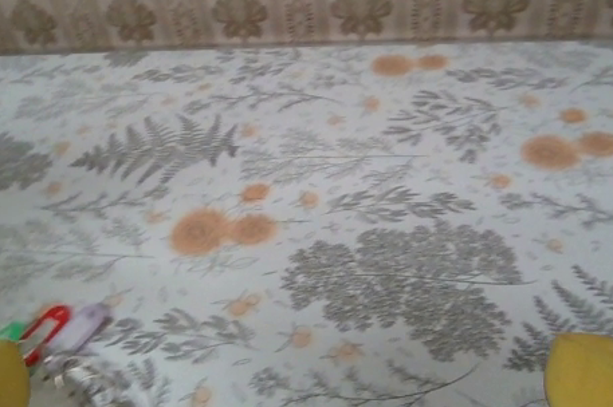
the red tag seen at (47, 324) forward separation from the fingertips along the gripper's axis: 21.0 cm
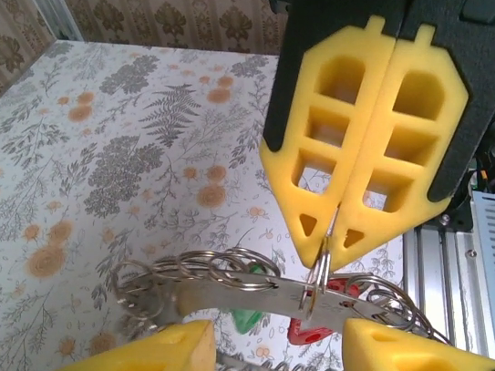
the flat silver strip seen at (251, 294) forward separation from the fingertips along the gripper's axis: 2.1 cm
